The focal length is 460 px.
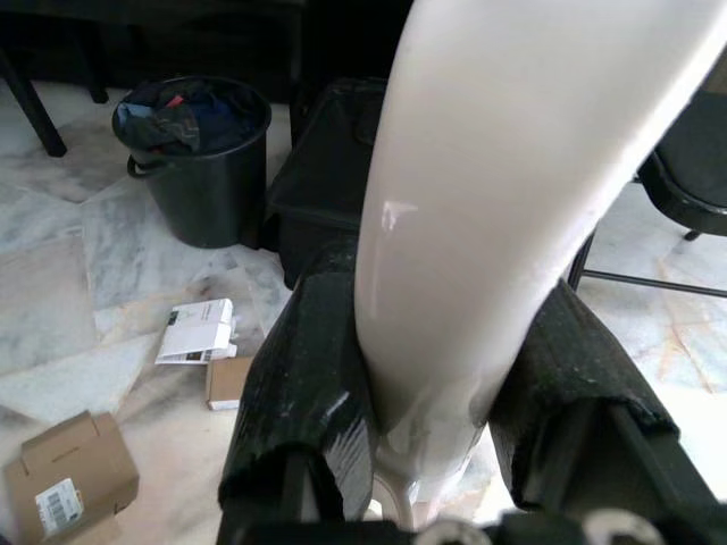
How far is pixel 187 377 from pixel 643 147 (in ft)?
2.867

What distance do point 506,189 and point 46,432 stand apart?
0.927 meters

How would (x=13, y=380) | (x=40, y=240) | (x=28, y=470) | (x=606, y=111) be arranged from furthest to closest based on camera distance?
1. (x=40, y=240)
2. (x=13, y=380)
3. (x=28, y=470)
4. (x=606, y=111)

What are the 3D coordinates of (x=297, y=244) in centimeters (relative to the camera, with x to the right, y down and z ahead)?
(-12.4, -3.6, 84.0)

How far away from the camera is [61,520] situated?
67.0cm

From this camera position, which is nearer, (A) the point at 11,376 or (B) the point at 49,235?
(A) the point at 11,376

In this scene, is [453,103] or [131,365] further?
[131,365]

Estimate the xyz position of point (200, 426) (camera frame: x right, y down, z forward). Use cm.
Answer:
(-28.0, 27.6, 77.8)

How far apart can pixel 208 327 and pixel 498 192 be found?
833 millimetres

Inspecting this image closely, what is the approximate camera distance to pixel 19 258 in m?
0.963

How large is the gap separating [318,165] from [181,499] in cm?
60.6

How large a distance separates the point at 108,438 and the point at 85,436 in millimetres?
34

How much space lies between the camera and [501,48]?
0.205ft

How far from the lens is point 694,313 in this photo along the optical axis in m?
1.010

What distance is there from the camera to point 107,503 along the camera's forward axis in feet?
2.252

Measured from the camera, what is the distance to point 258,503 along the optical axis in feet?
0.202

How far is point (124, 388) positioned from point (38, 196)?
57.5 centimetres

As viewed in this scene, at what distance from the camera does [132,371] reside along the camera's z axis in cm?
83.0

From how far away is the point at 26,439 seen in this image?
0.750 meters

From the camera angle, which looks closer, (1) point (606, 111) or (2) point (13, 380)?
(1) point (606, 111)

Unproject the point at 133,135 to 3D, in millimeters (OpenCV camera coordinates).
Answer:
(-422, -234, 836)

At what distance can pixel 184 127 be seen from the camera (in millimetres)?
837

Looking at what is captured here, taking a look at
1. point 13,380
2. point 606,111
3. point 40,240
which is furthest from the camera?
point 40,240
